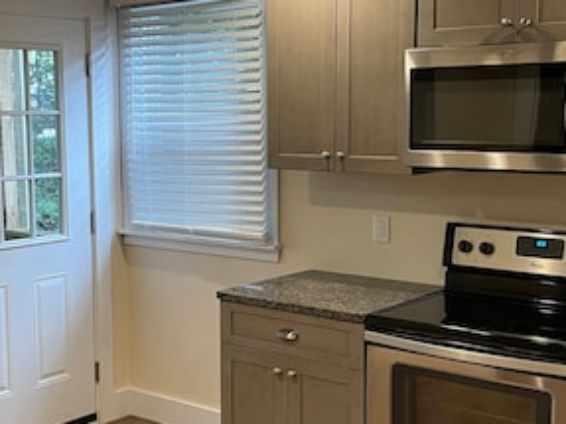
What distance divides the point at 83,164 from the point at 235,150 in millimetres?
813

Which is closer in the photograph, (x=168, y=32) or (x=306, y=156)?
(x=306, y=156)

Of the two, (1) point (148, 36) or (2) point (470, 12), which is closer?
(2) point (470, 12)

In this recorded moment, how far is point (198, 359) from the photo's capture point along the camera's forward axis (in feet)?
14.9

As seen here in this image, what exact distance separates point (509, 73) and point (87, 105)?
2186mm

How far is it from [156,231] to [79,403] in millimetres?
939

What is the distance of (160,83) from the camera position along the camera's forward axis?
4461 mm

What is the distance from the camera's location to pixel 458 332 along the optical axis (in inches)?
117

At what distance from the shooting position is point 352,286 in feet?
12.1

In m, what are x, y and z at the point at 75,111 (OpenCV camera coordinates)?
(-0.99, -0.48, 4.44)

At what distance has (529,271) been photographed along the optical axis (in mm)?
3354

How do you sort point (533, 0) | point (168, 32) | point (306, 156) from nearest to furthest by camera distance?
1. point (533, 0)
2. point (306, 156)
3. point (168, 32)

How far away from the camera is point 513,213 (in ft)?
11.4

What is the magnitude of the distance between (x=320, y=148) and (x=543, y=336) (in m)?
1.12

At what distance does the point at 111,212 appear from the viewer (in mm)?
4664

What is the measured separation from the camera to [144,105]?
4542mm

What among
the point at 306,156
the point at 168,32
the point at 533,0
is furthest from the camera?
the point at 168,32

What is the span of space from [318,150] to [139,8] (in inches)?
56.6

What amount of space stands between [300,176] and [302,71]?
60 centimetres

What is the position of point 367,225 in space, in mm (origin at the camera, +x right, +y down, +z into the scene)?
(342, 57, 3851)

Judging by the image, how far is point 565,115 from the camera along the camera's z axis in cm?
294

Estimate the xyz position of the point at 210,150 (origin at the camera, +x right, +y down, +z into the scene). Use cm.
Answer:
(-34, -28, 430)
